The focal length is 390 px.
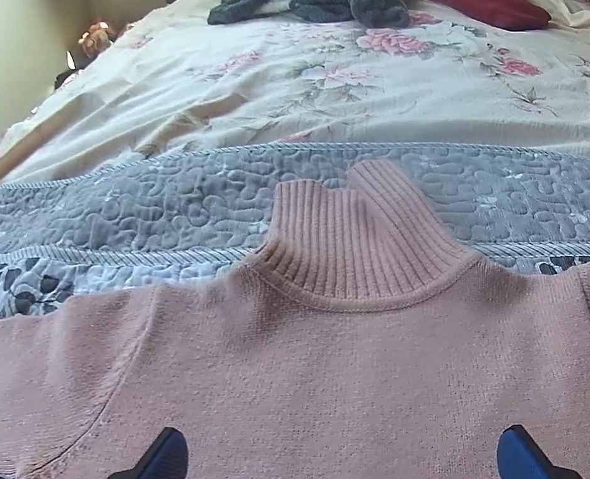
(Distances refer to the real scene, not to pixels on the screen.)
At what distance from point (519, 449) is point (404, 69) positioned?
639 mm

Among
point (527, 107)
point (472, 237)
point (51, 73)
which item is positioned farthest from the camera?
point (51, 73)

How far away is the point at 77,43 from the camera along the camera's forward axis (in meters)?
1.48

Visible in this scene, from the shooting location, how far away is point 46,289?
32.5 cm

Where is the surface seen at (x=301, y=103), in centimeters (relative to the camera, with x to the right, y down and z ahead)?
(0.5, -19.7, 53.9)

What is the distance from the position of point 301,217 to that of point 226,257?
0.07 metres

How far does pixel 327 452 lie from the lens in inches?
7.47

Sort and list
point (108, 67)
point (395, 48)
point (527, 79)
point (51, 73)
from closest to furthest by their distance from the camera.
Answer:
point (527, 79) < point (395, 48) < point (108, 67) < point (51, 73)

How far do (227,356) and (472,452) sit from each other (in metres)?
0.17

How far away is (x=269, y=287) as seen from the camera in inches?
10.79

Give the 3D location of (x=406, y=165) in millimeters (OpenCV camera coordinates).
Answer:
(116, -83, 401)

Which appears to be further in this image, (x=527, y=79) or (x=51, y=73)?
(x=51, y=73)

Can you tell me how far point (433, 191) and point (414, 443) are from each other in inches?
10.09

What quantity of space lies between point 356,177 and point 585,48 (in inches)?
35.41

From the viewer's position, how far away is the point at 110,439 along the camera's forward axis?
20.7 cm

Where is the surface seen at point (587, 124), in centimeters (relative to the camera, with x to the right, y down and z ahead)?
(38.8, -18.5, 41.0)

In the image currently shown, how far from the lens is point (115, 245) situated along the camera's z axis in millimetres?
361

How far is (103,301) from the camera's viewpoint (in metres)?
0.29

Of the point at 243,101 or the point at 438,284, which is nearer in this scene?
the point at 438,284

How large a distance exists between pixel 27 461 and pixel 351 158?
1.349 feet

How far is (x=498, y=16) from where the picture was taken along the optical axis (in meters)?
0.81

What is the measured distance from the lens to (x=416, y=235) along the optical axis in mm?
293

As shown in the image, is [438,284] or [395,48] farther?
[395,48]
